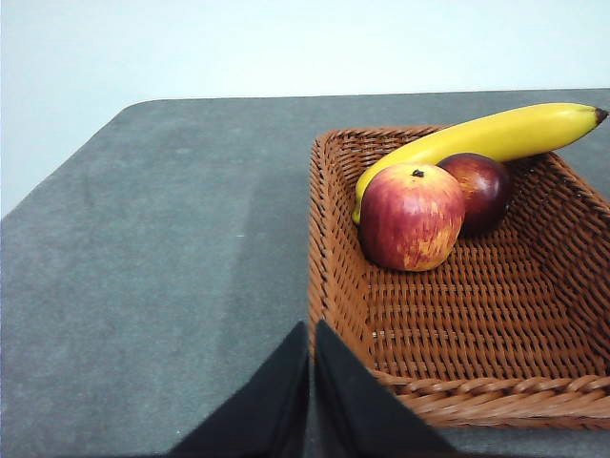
How far is the wicker basket @ [457, 334] from me, looking through this camera?
A) 531 mm B) 265 mm
Answer:
B
Between the surface at [489, 248] and the surface at [547, 343], which is at greater depth?
A) the surface at [489, 248] B) the surface at [547, 343]
Answer:
A
distance camera the surface at [172, 203]
A) 291 mm B) 425 mm
Answer:
B
